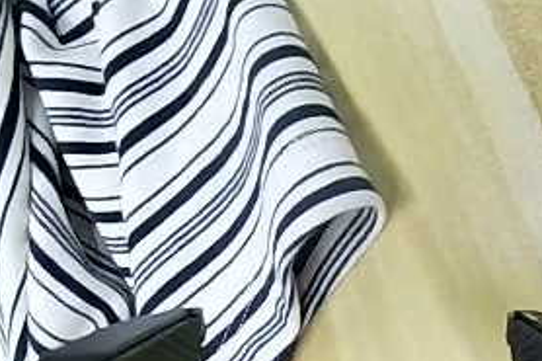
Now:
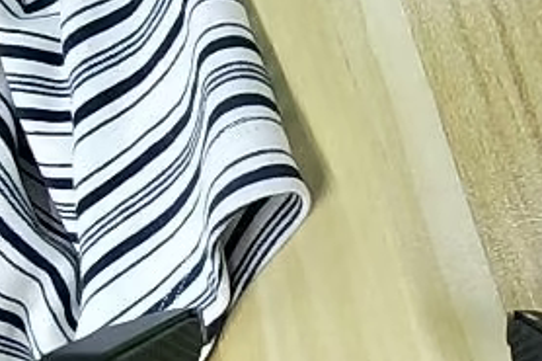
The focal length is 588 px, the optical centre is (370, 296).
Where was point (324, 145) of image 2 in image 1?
[396, 152]
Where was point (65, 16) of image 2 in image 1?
[103, 44]
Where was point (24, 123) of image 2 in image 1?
[67, 158]
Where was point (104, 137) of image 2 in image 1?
[152, 165]
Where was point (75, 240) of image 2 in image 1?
[128, 276]
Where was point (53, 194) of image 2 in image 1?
[102, 229]
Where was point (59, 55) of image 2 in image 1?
[100, 85]
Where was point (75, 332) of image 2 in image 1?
out of view
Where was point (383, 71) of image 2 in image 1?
[460, 66]
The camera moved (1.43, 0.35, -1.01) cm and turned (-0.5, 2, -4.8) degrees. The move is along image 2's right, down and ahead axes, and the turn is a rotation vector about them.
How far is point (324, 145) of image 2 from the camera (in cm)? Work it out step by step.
Same point in image 1: (396, 152)
Lens distortion: small
Corrected for the turn = (396, 152) rotated by (0.5, -2, 4.8) degrees = (388, 149)
Parallax in x = 388 − 324 = 64 px
Pixels from centre = 388 − 370 = 18 px
Depth = (focal length × move right − pixels from centre × move ahead) / parallax = (588 × 1.43 − 18 × (-1.01)) / 64 = (840.84 − (-18.18)) / 64 = 859.02 / 64 = 13.4 cm
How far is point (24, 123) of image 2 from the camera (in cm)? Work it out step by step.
Same point in image 1: (67, 158)
Lens distortion: small
Corrected for the turn = (67, 158) rotated by (0.5, -2, 4.8) degrees = (53, 124)
Parallax in x = 53 − 24 = 29 px
Pixels from centre = 53 − 370 = -317 px
Depth = (focal length × move right − pixels from centre × move ahead) / parallax = (588 × 1.43 − (-317) × (-1.01)) / 29 = (840.84 − 320.17) / 29 = 520.67 / 29 = 18.0 cm
